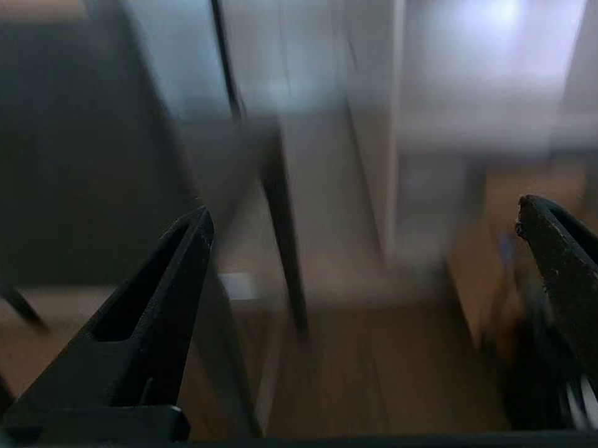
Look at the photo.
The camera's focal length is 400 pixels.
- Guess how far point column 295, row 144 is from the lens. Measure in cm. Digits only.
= 192.1
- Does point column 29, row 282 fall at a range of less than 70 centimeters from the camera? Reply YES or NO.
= YES
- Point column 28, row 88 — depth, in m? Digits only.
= 0.279
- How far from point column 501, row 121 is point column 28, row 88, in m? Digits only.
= 0.868
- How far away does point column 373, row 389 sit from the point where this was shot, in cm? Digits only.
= 85.2
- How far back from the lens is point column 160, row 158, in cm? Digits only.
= 30.6
